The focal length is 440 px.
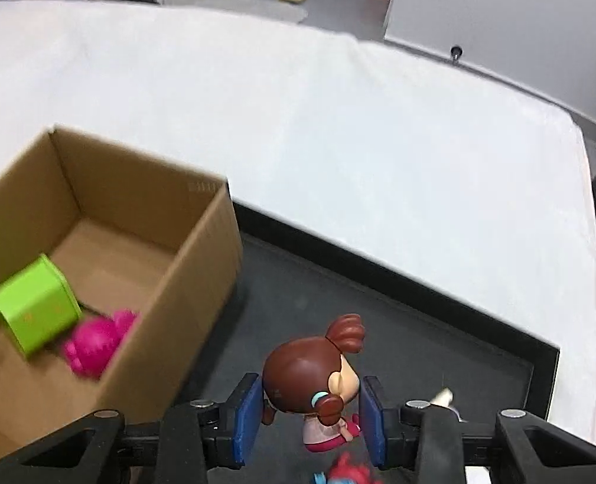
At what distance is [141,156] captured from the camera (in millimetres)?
266

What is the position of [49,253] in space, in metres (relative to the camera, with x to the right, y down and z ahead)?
(-0.205, 0.006, 0.322)

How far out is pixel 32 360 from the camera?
10.64 inches

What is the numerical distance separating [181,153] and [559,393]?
404 millimetres

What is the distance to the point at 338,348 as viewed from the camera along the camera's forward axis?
13.9cm

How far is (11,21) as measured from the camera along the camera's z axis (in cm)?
66.0

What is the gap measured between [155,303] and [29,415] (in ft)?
0.50

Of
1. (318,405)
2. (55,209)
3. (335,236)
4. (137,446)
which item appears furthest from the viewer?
(335,236)

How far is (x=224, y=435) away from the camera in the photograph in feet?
0.30

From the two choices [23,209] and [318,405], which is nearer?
[318,405]

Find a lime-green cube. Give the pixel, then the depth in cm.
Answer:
(35,311), 24.6 cm

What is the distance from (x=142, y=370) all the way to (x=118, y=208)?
0.15m

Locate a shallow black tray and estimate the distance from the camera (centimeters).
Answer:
(417, 302), 31.9 centimeters

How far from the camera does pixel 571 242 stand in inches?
15.39

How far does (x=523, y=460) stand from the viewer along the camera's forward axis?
6.4cm

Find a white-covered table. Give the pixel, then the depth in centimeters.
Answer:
(358, 124), 47.2 centimeters

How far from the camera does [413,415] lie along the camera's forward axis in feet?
0.30

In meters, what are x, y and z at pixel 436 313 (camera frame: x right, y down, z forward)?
(0.103, 0.052, 0.315)

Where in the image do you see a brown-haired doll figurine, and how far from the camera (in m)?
(313, 382), 0.125 m

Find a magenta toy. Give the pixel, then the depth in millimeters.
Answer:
(95, 343), 255 millimeters

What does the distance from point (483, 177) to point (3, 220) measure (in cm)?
44.4

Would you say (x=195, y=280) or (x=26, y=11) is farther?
(x=26, y=11)
